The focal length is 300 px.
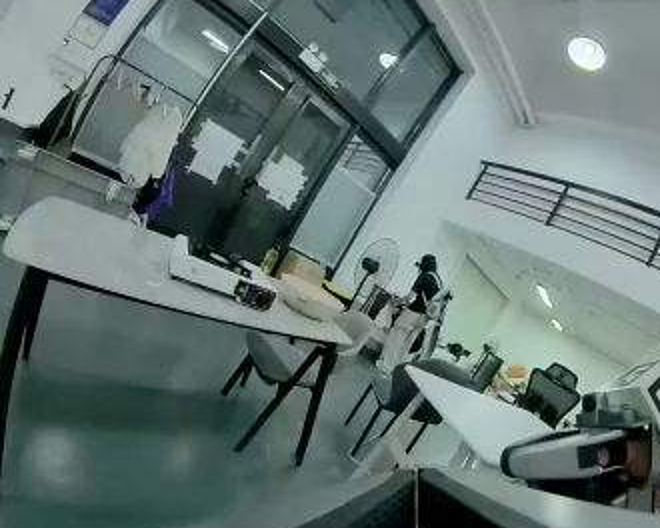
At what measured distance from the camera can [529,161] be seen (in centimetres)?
426.3

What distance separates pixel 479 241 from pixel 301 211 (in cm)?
297.8

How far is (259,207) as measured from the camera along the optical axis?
12.250 feet

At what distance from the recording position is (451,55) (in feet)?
13.728

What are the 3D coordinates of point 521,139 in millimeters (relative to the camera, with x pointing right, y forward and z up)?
(3146, 4552, 2351)

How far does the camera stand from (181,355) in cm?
183.3

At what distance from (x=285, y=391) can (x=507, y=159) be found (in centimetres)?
518.3

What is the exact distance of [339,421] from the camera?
1907 millimetres

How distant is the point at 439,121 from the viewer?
425.5 cm

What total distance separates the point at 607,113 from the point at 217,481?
587.3 cm

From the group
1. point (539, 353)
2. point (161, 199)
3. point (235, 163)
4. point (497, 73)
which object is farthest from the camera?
point (539, 353)

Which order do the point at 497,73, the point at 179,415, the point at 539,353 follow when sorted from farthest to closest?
1. the point at 539,353
2. the point at 497,73
3. the point at 179,415

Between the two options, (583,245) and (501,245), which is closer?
(583,245)

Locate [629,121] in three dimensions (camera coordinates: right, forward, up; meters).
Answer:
(4.015, 2.946, 2.374)

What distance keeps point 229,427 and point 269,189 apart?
287.2cm

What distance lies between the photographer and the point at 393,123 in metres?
4.319

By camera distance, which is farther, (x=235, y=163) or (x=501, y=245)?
(x=501, y=245)

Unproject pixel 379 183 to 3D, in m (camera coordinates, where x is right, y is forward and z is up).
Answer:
(0.700, 4.583, 1.235)

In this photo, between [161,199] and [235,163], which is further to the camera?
[235,163]

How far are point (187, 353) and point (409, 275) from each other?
3.771 metres

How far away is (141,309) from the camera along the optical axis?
7.031 feet

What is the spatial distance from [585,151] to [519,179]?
1150 millimetres

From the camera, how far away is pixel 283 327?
0.979 m
